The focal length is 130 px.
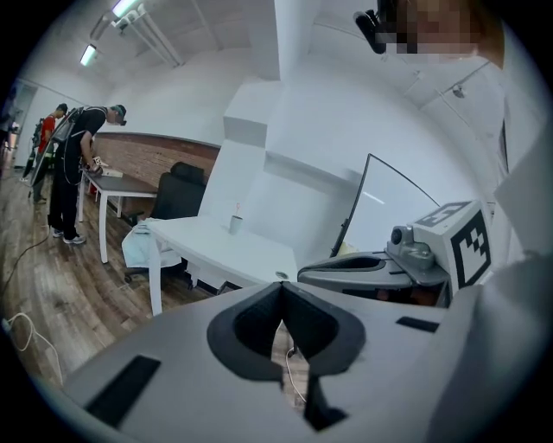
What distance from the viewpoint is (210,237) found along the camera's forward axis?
672 millimetres

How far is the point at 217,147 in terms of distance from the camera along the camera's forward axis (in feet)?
3.818

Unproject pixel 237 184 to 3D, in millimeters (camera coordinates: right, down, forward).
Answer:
(-339, -295, 1039)

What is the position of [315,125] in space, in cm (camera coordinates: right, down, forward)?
(33.4, -83.3, 98.2)

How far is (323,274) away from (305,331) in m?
0.051

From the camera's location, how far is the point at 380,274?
85mm

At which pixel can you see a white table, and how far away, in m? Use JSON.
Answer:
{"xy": [226, 250], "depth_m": 0.609}

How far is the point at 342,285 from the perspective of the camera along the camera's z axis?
9.1 cm

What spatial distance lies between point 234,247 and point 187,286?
892 millimetres

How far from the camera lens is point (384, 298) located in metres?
0.075

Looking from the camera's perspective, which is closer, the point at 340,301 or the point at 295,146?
the point at 340,301

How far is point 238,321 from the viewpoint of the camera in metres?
0.055

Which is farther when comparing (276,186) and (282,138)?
(276,186)

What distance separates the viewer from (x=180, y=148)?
49.47 inches

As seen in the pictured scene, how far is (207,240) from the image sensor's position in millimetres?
631

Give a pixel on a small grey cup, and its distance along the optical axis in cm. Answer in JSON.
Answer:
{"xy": [235, 224], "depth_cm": 83.0}

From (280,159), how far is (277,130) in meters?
0.262

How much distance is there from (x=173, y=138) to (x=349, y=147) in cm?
198.4

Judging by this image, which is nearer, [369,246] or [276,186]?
[369,246]
